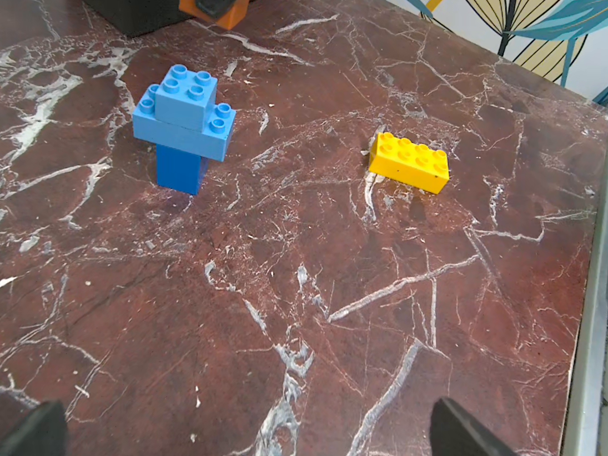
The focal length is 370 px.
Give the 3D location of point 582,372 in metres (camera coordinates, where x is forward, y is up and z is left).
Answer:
(0.287, -0.088, -0.180)

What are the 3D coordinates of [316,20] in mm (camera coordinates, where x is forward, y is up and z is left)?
(509, 270, -15)

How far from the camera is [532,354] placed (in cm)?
28.3

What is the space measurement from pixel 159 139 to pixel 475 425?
0.711ft

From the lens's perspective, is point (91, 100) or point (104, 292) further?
point (91, 100)

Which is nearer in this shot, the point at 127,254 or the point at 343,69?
the point at 127,254

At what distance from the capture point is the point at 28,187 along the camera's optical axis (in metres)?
0.235

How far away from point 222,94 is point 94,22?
0.576 ft

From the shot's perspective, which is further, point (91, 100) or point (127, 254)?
point (91, 100)

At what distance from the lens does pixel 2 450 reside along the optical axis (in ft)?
0.224

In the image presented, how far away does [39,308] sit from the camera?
0.642 ft

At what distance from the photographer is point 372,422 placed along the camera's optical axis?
222mm

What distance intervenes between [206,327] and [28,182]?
0.162 m

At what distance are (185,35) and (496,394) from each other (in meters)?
0.418

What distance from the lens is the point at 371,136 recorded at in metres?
0.380

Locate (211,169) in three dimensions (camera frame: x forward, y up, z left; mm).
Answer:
(295, 45, 77)

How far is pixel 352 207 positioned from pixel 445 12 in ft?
1.635

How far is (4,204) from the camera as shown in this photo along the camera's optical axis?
22.2cm

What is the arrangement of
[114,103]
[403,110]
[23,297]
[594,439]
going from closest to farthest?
1. [23,297]
2. [594,439]
3. [114,103]
4. [403,110]

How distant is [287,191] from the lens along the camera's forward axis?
1.001 feet

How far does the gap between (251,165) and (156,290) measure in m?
0.132

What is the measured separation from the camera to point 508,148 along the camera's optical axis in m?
0.434

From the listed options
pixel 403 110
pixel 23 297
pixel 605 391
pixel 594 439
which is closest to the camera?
pixel 23 297
